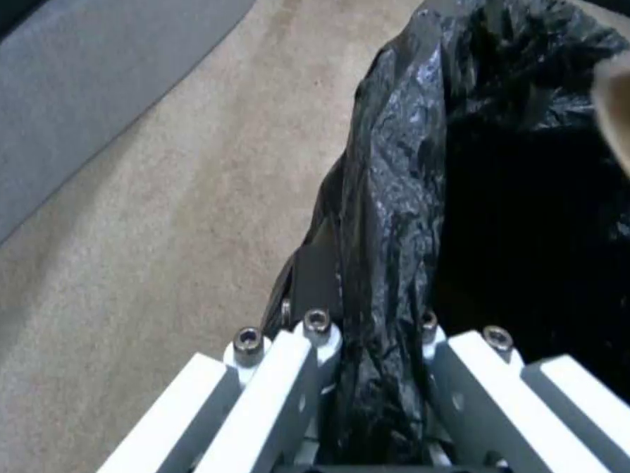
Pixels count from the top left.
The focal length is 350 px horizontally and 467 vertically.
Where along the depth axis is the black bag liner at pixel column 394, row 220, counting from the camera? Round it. 4 in.
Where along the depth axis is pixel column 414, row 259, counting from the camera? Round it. 4 in.
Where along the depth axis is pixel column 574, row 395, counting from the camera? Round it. 3 in.
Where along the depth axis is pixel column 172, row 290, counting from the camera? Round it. 19 in.
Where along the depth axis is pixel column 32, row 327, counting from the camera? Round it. 17 in.
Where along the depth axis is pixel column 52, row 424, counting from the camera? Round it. 15 in.
